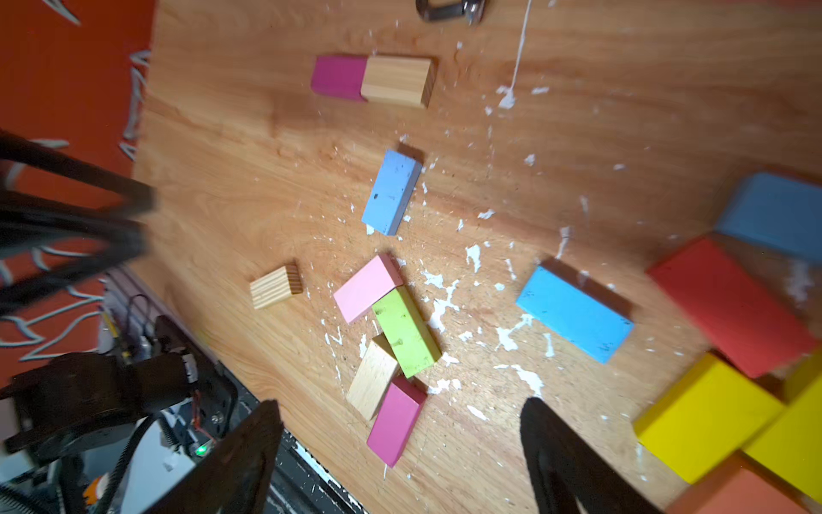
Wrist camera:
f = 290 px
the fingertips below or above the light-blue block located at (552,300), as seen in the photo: below
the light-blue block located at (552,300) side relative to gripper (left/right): right
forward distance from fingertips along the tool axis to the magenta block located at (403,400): 9.2cm
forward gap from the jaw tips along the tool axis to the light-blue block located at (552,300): 8.6cm
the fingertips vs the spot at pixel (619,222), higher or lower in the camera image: lower
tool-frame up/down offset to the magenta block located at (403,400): down 11.3cm
